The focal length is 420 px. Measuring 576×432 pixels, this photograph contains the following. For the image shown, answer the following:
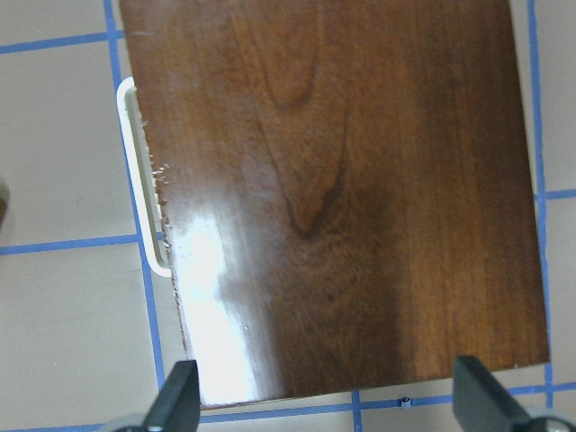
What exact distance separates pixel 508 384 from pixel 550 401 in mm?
59

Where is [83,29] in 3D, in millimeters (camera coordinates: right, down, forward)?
(-243, -221, 489)

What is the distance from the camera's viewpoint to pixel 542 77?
1.586 ft

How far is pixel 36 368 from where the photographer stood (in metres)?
0.529

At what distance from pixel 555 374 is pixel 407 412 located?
191 mm

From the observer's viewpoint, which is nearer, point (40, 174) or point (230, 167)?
point (230, 167)

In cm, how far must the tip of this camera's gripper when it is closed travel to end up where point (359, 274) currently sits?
14.2

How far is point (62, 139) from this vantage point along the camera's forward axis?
502 mm

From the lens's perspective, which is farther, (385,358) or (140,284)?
(140,284)

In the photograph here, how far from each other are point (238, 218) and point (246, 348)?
9.5 centimetres

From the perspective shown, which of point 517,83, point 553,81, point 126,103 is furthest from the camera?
point 553,81

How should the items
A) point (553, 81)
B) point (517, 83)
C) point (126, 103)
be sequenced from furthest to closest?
point (553, 81) > point (126, 103) > point (517, 83)

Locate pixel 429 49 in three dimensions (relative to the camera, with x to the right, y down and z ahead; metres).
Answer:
(0.094, -0.113, 0.281)

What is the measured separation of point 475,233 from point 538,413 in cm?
37.8

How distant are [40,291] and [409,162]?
47.5 cm

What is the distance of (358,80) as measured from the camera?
0.284 m

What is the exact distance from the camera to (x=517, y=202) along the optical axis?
0.951 feet

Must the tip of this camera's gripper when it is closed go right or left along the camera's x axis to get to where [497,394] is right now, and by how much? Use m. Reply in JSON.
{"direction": "right", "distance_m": 0.046}

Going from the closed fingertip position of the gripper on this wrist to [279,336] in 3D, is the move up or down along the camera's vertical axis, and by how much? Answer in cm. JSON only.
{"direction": "down", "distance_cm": 2.8}

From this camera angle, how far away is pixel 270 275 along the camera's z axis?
0.298 meters

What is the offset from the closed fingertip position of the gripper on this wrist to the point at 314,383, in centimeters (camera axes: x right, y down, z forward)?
(0.5, 6.4, 14.4)

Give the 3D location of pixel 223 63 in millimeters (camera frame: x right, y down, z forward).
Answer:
(-45, -105, 284)

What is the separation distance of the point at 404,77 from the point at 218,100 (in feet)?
0.419

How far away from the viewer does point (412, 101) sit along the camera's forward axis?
0.284 meters

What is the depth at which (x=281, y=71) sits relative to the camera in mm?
284

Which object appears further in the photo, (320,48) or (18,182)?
(18,182)

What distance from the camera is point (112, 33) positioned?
0.488 metres
